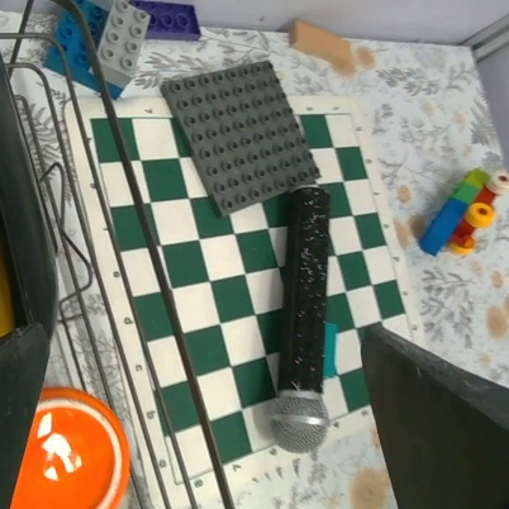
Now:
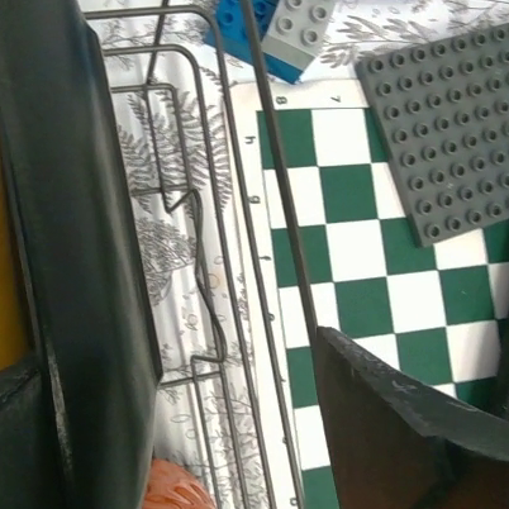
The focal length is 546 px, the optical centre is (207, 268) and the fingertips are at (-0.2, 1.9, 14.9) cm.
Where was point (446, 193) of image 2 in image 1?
[234, 177]
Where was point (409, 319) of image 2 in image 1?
[219, 270]
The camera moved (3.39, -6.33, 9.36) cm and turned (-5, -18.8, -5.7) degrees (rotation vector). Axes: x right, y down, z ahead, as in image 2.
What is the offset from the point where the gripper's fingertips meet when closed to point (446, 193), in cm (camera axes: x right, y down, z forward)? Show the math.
In image 1: (234, 177)
Lens distortion: small
Without the rotation = (234, 177) rotated by (5, 18.8, 5.7) degrees = (439, 131)
Shift in y = 131 - 193 = -62 px
Pixels from centre = 131 - 268 = -137 px
Depth = (focal length · move down - pixels from centre · move ahead) / shift = (546 · (-6.33) - (-137) · 9.36) / (-62) = (-3456.18 - (-1282.32)) / (-62) = -2173.86 / (-62) = 35.1 cm
Right of the camera = (x - centre x) · depth / focal length = (446 - 207) · 35.1 / 546 = 15.4 cm
Down from the camera = (y - centre y) · depth / focal length = (193 - 268) · 35.1 / 546 = -4.8 cm
Offset = (right, down, depth) - fingertips = (15.4, -4.8, 35.1) - (-0.2, 1.9, 14.9) = (15.6, -6.7, 20.2) cm
Between the fingers? no
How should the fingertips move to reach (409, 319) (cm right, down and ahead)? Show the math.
In image 1: (219, 270)
Lens distortion: small
Without the rotation = (219, 270) rotated by (5, 18.8, 5.7) degrees = (409, 231)
Shift in y = 231 - 319 = -88 px
Pixels from centre = 231 - 268 = -37 px
Depth = (focal length · move down - pixels from centre · move ahead) / shift = (546 · (-6.33) - (-37) · 9.36) / (-88) = (-3456.18 - (-346.32)) / (-88) = -3109.86 / (-88) = 35.3 cm
Right of the camera = (x - centre x) · depth / focal length = (409 - 207) · 35.3 / 546 = 13.1 cm
Down from the camera = (y - centre y) · depth / focal length = (319 - 268) · 35.3 / 546 = 3.3 cm
Offset = (right, down, depth) - fingertips = (13.1, 3.3, 35.3) - (-0.2, 1.9, 14.9) = (13.3, 1.4, 20.4) cm
Between the fingers? no
